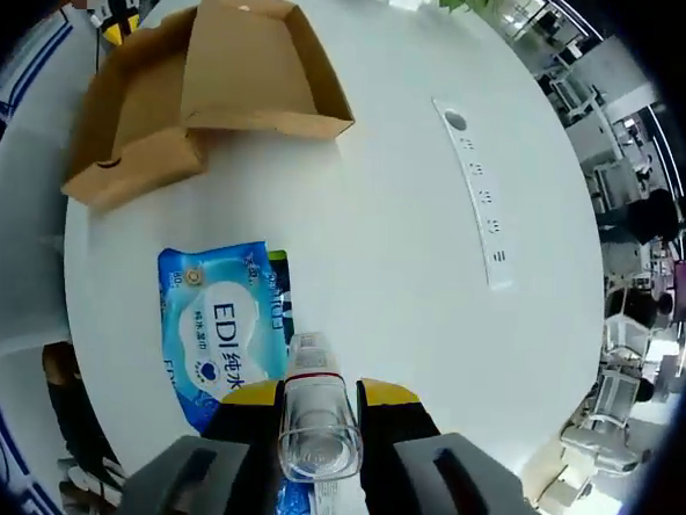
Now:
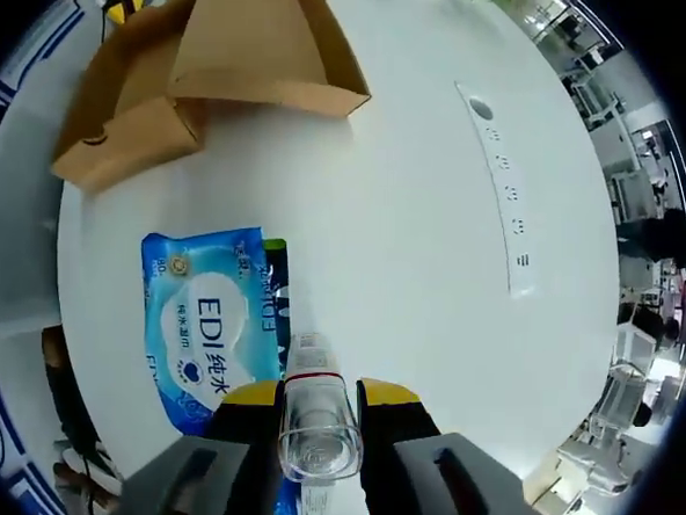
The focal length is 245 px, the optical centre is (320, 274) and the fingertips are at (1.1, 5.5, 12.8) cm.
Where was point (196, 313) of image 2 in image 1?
[212, 318]
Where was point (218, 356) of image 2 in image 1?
[233, 355]
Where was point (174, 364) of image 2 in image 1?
[192, 366]
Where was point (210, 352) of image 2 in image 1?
[226, 351]
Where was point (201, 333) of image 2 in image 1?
[217, 335]
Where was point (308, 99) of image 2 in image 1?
[301, 127]
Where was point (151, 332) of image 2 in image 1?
[168, 338]
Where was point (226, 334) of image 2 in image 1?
[240, 334]
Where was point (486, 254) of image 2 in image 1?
[463, 254]
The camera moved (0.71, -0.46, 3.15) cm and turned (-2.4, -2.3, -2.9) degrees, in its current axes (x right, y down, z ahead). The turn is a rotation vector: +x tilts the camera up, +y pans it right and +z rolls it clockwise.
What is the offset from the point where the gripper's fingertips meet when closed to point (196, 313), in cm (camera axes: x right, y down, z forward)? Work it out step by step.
In image 1: (212, 318)
Lens distortion: too large to triangulate
Depth ≈ 16.0 cm
Right of the camera ≈ -9.0 cm
Down from the camera ≈ 2.9 cm
Offset = (right, down, depth) - fingertips = (-9.0, 2.9, 16.0) - (1.1, 5.5, 12.8) = (-10.1, -2.6, 3.2) cm
Would closing now pinch that exact spot? no
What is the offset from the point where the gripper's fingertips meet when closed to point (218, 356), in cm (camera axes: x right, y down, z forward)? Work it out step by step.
In image 1: (233, 355)
Lens distortion: too large to triangulate
Depth ≈ 15.9 cm
Right of the camera ≈ -7.4 cm
Down from the camera ≈ 6.0 cm
Offset = (right, down, depth) - fingertips = (-7.4, 6.0, 15.9) - (1.1, 5.5, 12.8) = (-8.5, 0.5, 3.1) cm
Would closing now pinch that exact spot? no
